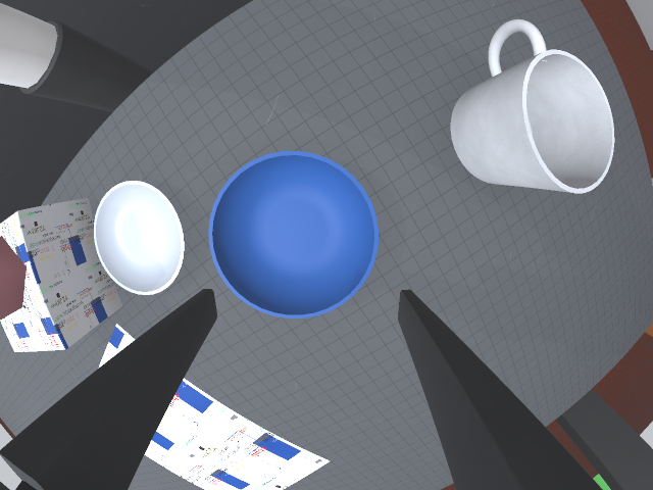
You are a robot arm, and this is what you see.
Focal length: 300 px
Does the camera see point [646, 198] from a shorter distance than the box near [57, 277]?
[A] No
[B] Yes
A

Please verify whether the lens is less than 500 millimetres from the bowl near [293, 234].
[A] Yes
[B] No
A

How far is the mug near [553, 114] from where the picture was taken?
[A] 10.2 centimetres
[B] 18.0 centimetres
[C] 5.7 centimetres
B

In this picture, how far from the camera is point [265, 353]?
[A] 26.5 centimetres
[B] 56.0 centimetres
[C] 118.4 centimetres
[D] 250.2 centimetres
A

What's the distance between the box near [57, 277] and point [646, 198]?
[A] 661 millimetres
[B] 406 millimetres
A

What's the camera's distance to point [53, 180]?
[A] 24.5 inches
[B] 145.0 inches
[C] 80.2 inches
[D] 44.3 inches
A

